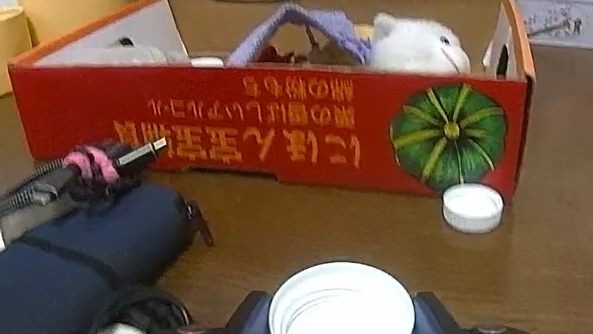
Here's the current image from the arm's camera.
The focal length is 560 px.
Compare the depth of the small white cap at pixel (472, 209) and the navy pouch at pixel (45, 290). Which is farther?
small white cap
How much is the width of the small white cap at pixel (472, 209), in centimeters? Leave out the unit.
3.1
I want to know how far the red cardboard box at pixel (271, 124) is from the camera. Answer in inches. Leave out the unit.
11.7
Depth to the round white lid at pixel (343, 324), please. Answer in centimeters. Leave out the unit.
13.5
